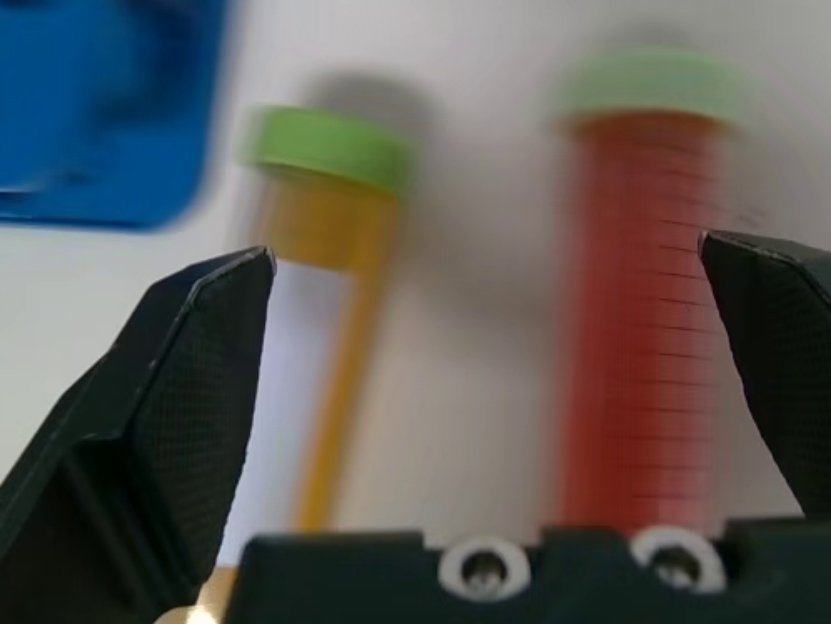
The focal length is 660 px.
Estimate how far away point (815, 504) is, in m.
0.074
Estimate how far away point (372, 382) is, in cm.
14.0
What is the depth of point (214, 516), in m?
0.075
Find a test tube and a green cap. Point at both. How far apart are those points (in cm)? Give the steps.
Test tube: pixel (651, 114), depth ≈ 12.3 cm
Green cap: pixel (317, 140), depth ≈ 12.2 cm
Gap across the image ≈ 6.2 cm
Depth gap = 12.3 - 12.2 = 0.1 cm
Total distance = sqrt(gap across the image^2 + depth gap^2) = sqrt(6.2^2 + 0.1^2) = 6.2 cm
